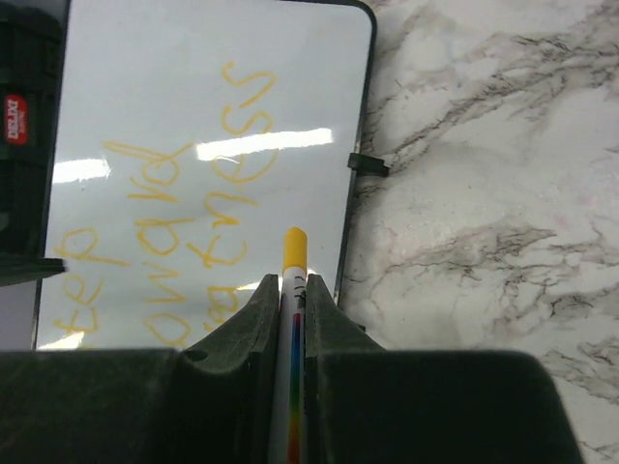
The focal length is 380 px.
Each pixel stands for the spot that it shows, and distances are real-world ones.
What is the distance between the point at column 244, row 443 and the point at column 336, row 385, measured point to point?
4.2 centimeters
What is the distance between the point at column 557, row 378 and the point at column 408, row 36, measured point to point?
30.8 centimeters
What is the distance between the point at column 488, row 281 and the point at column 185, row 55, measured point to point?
33.3 centimeters
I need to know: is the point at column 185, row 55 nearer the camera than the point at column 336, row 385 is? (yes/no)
no
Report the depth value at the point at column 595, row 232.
25.8 centimeters
